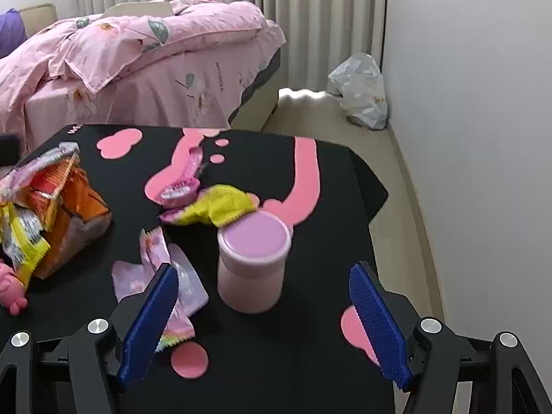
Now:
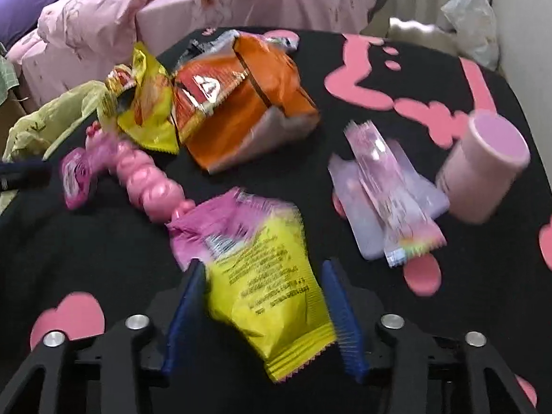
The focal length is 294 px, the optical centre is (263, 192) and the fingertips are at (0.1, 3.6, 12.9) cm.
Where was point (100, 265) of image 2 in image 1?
out of view
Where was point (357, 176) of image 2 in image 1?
[142, 277]
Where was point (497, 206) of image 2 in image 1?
[279, 295]
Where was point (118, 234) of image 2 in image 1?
out of view
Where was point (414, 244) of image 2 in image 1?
[167, 336]
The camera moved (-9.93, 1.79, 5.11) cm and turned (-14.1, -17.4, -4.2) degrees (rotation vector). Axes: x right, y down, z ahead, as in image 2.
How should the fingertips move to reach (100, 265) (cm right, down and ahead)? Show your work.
Same point in image 1: out of view, so can't triangulate
Depth: about 18.5 cm
Right of the camera: about -11.9 cm
Down from the camera: about 5.3 cm
Offset = (right, down, depth) - fingertips = (-11.9, 5.3, 18.5) - (0.1, 3.6, 12.9) = (-12.0, 1.7, 5.6) cm
Is that point where the fingertips would close? no
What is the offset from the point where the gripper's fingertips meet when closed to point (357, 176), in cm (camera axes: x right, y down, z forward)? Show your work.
Same point in image 1: (142, 277)
Lens distortion: too large to triangulate
Depth: about 18.8 cm
Right of the camera: about 6.2 cm
Down from the camera: about -1.1 cm
Offset = (right, down, depth) - fingertips = (6.2, -1.1, 18.8) - (0.1, 3.6, 12.9) = (6.1, -4.7, 5.9) cm
Is that point where the fingertips would close? no
